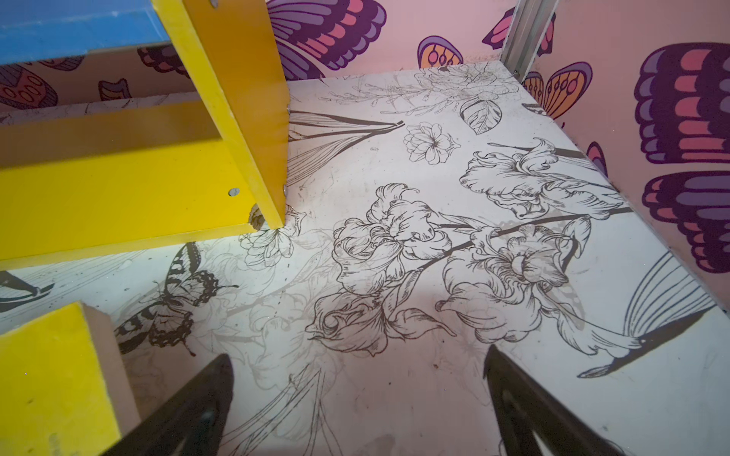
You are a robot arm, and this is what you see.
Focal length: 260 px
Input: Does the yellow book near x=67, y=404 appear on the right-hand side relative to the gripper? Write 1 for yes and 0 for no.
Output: 0
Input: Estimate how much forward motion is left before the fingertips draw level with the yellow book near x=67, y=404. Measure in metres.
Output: Estimated 0.006 metres.
